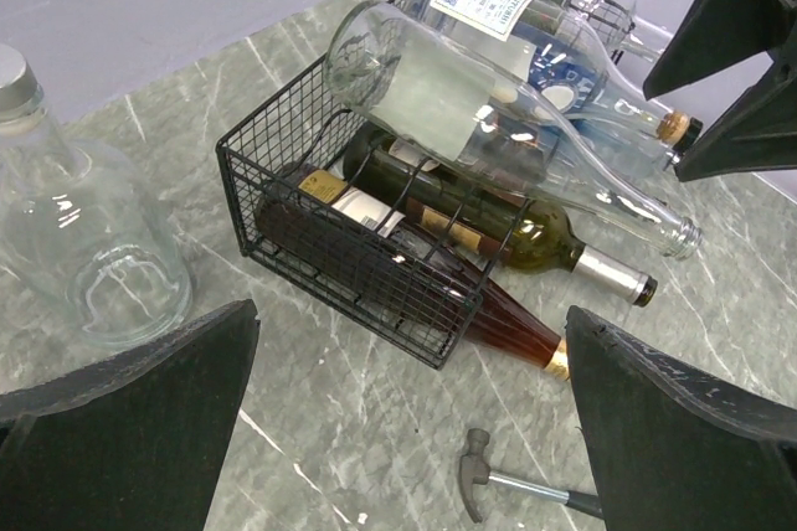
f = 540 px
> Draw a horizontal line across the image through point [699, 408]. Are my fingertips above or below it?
Above
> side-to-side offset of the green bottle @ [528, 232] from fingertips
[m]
Right: 0.086 meters
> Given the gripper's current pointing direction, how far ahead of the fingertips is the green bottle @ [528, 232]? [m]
0.222 meters
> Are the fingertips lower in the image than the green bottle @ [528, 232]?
Yes
